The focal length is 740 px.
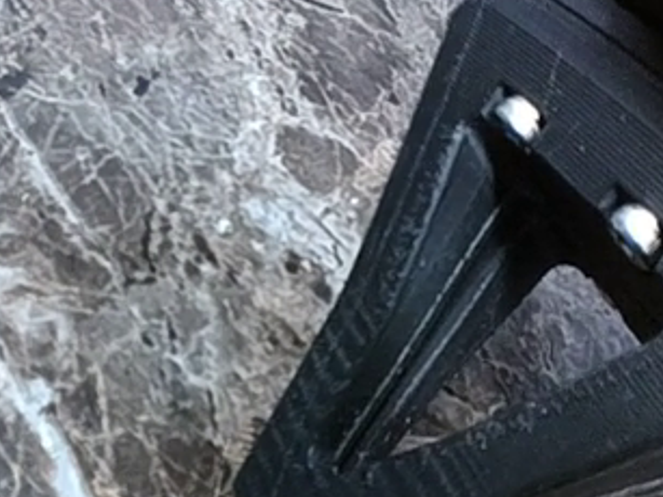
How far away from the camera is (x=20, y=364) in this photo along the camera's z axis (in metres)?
0.106

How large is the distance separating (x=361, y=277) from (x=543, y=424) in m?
0.032

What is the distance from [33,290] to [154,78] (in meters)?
0.053

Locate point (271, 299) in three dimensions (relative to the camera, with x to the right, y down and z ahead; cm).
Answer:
(-1.1, 0.9, 12.9)

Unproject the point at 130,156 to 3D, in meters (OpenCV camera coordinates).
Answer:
(-0.037, -0.017, 0.133)

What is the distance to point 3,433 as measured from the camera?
10.0 centimetres

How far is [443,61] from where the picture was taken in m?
0.094

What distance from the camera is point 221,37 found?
0.513ft

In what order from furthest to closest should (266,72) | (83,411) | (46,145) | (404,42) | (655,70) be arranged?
(404,42) > (266,72) > (46,145) > (83,411) > (655,70)

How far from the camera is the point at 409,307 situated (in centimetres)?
9.2

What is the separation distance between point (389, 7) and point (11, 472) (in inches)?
5.57

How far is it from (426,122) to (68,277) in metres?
0.064

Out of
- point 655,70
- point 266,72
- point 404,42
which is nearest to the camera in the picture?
point 655,70

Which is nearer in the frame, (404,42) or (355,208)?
(355,208)

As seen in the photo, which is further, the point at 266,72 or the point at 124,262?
the point at 266,72

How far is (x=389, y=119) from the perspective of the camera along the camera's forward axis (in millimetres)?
162

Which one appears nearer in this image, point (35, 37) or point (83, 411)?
point (83, 411)

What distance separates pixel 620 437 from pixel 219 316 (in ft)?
0.245

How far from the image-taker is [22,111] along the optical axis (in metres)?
0.129

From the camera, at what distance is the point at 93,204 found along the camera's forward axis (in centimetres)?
12.5

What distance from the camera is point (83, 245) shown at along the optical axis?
120mm

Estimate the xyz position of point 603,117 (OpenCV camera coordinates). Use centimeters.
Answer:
(3.0, -1.4, 7.6)

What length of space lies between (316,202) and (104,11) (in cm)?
6.2
